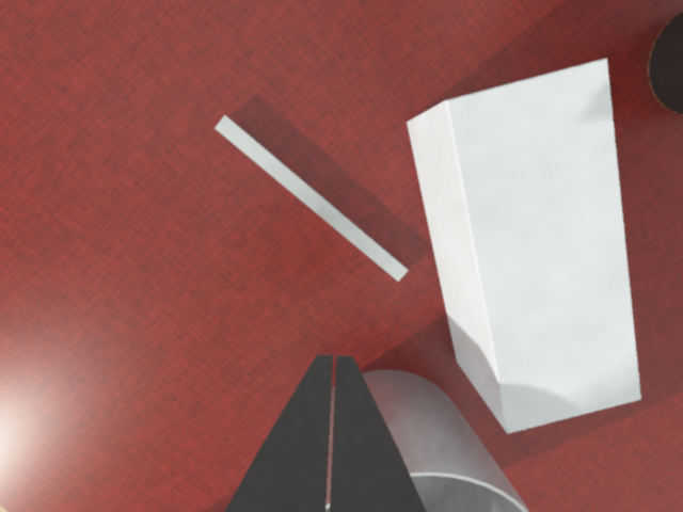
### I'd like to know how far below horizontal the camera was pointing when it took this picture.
~78°

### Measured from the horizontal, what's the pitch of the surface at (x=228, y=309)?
~0°

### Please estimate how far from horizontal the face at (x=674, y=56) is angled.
~90°

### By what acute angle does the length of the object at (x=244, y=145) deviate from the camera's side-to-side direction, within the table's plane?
~40°

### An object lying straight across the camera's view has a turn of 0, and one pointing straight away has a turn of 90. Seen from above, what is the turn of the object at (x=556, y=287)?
~76°

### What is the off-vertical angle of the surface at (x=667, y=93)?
~0°

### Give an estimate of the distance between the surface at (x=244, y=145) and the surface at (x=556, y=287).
~7.6 in

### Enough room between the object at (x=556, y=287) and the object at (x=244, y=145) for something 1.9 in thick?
no

